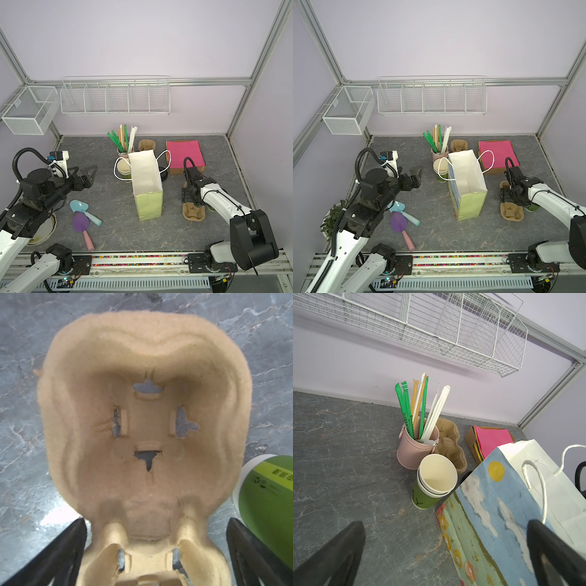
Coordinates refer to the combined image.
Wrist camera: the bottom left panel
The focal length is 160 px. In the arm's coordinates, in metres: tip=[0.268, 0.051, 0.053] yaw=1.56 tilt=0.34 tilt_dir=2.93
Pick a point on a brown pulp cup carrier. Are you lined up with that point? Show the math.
Brown pulp cup carrier: at (147, 419)
Going straight down, the gripper lands at: (150, 491)
Gap right in the picture ≈ -0.004 m
Gap up in the picture ≈ 0.056 m
Picture right, in the arm's axes = (cos(yaw), sin(yaw)) = (cos(1.56), sin(1.56)) = (0.011, 1.000)
Picture up, in the arm's axes = (-sin(yaw), cos(yaw)) = (-1.000, 0.011)
Move = gap right × picture right + gap up × picture up = -0.004 × (0.011, 1.000) + 0.056 × (-1.000, 0.011) = (-0.056, -0.003) m
Goal = tip + move = (0.268, 0.051) + (-0.056, -0.003) = (0.212, 0.048) m
Length of the move = √((-0.056)² + (-0.003)²) = 0.056 m
Lined up (within 0.02 m)? 0.056 ≥ 0.02, so no
